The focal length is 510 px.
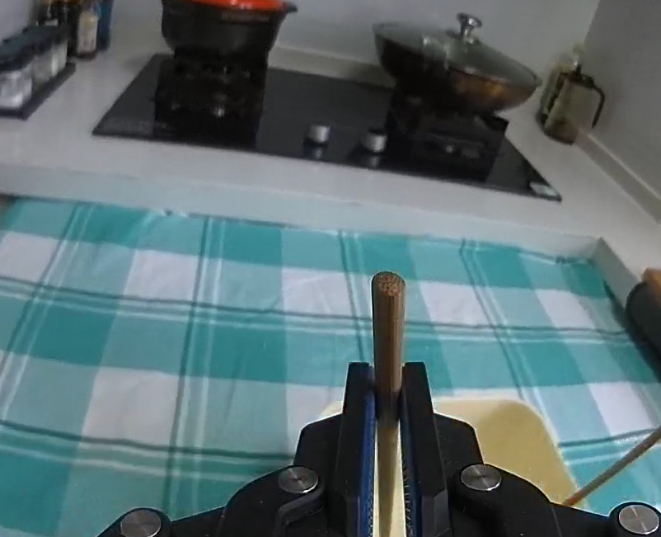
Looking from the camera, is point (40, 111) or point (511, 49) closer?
point (40, 111)

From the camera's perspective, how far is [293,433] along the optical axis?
0.421 m

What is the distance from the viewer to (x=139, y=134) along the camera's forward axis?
2.174 ft

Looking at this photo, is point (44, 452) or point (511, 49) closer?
point (44, 452)

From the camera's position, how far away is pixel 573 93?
1.042 m

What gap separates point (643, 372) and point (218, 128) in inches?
27.11

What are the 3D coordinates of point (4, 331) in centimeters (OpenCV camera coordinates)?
(-32.1, 6.3, 42.3)

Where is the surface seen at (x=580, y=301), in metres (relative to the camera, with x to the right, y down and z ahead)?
(0.361, 0.051, 0.675)

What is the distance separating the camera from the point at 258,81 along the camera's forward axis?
81.9 cm

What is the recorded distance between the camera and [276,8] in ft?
2.401

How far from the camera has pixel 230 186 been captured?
2.028 feet

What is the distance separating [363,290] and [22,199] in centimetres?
46.0

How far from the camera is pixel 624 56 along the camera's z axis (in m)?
0.944

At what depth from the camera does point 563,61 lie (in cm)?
110.2

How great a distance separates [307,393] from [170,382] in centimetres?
12.6

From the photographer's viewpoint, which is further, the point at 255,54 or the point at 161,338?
the point at 255,54

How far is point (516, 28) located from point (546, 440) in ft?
3.490

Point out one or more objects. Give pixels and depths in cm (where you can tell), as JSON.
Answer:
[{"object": "teal-and-white checked cloth desk", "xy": [98, 330], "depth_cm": 45.9}, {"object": "dark brown wooden chopstick", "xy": [386, 330]}]
